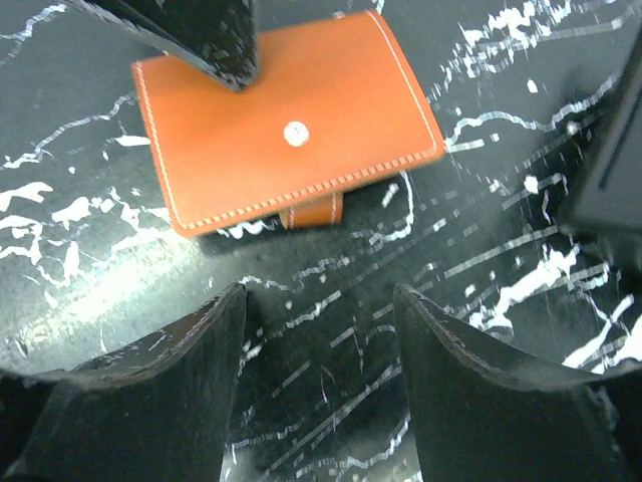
Check whether the wallet seen at 291,151 sits less than 0.085 m away from the jaw tips. Reply YES or NO. Answer: YES
